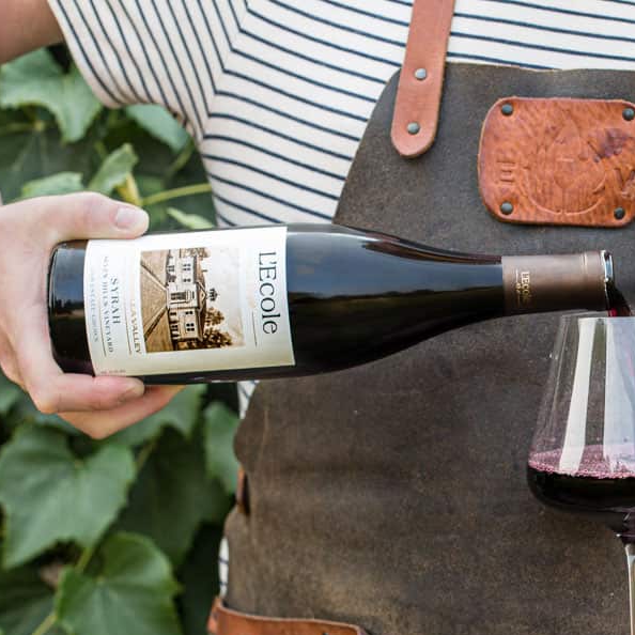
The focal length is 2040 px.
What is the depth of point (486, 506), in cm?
116.9
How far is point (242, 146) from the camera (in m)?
1.19
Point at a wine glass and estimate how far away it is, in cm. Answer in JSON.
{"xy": [628, 469], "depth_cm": 106.6}
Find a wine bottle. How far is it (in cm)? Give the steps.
Location: (287, 297)
Opposite edges: (48, 313), (609, 282)
Apparent size = √((609 - 48)² + (313 - 282)²) = 562 px
Real size ≈ 30.1 cm
Distance from the camera = focal length · real size / apparent size = 2040 · 30.1 / 562 = 109.3 cm
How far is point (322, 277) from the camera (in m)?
1.15
